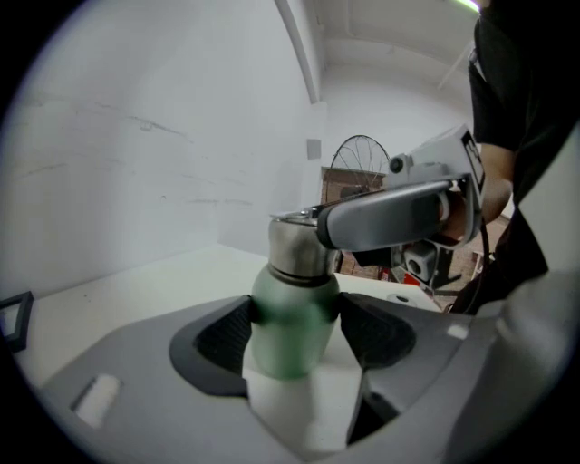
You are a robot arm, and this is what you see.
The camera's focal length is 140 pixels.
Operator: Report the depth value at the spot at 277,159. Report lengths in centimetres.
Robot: 72.7 cm
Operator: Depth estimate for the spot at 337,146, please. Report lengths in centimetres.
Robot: 129.8 cm
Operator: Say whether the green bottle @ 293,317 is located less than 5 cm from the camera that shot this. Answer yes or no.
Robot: no
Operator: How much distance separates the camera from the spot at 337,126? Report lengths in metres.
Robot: 1.269 m
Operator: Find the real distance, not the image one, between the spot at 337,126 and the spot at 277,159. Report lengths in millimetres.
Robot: 1107 mm
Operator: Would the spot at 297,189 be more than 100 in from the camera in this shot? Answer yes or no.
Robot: no
